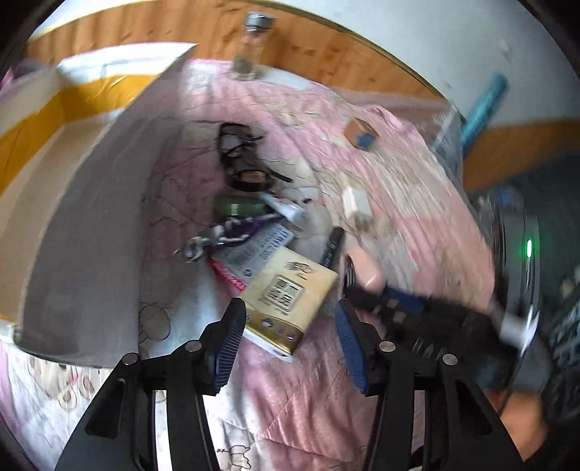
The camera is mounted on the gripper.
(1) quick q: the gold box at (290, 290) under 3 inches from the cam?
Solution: No.
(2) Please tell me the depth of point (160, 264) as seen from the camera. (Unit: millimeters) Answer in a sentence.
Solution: From the lens, point (160, 264) is about 162 millimeters away.
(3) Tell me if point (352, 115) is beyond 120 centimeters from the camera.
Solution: No.
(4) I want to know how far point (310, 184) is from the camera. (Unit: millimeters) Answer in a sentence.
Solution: The camera sees point (310, 184) at a depth of 281 millimeters.
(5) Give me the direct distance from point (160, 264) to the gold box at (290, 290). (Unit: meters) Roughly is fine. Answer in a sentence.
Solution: The distance separating point (160, 264) and the gold box at (290, 290) is roughly 0.11 meters.
